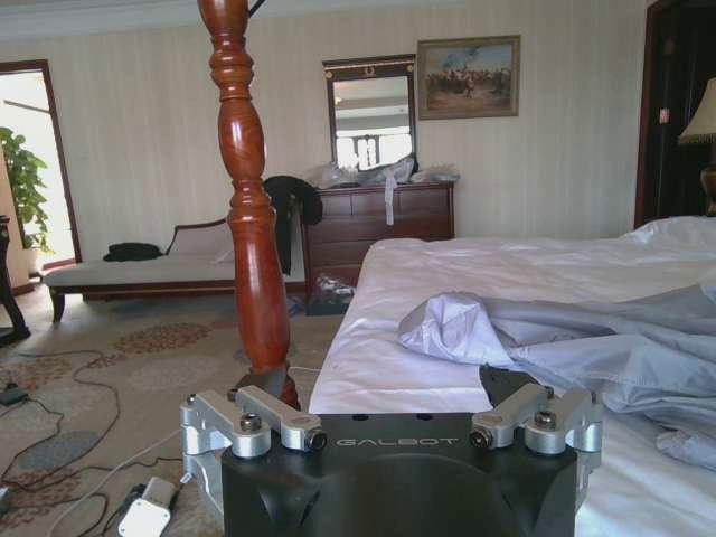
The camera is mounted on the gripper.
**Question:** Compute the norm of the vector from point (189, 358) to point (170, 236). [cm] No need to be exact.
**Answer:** about 189 cm

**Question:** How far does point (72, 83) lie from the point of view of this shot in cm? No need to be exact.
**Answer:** about 379 cm

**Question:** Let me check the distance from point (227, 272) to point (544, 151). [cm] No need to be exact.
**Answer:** about 274 cm

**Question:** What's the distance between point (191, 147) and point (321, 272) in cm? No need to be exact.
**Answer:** about 164 cm

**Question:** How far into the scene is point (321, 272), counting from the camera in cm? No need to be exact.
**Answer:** about 346 cm

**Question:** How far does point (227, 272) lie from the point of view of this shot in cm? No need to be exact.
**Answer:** about 321 cm

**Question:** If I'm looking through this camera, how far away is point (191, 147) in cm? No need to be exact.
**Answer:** about 383 cm

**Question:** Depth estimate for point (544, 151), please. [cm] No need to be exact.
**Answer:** about 366 cm

